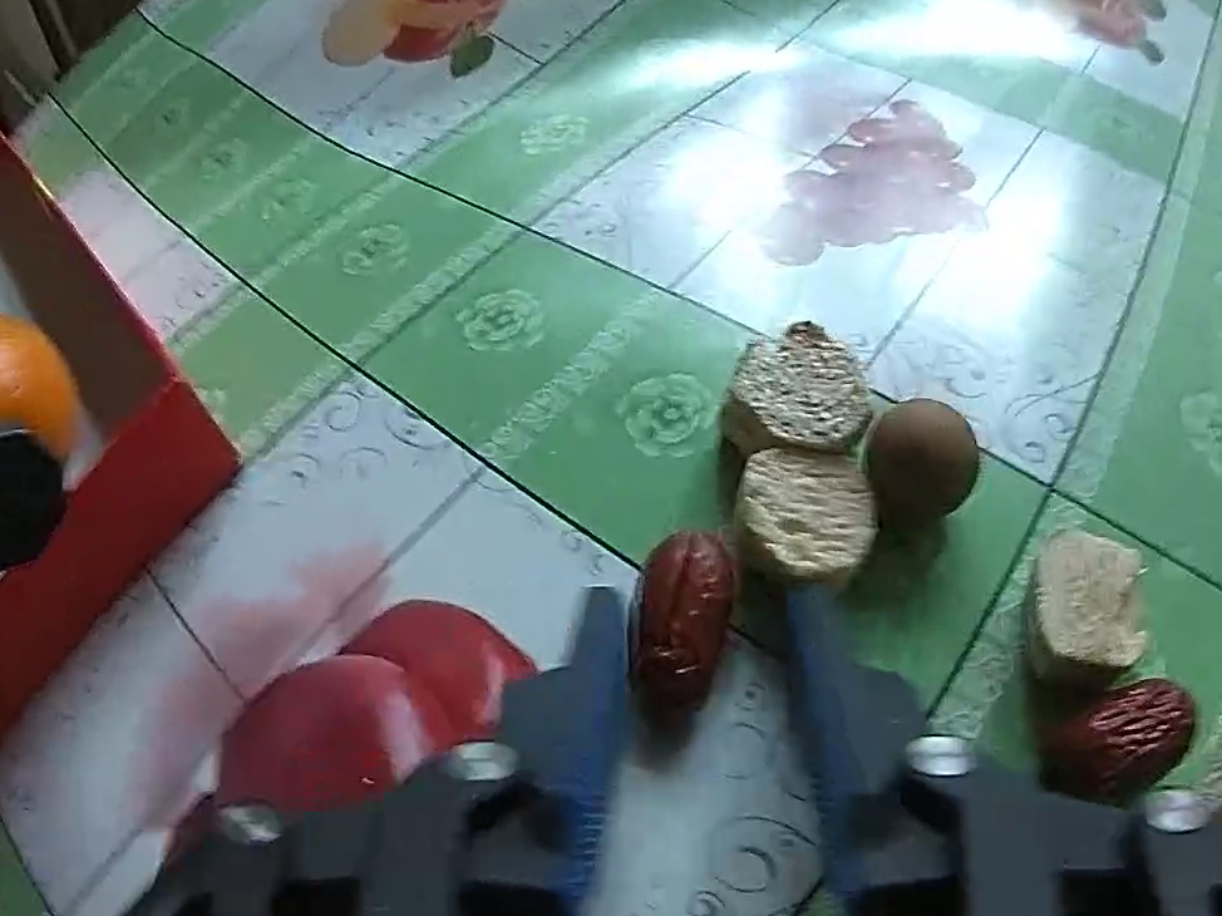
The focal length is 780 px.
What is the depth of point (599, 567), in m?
0.137
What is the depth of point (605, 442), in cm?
15.3
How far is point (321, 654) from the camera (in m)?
0.126
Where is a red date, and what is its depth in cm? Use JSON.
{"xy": [688, 577], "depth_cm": 12.0}
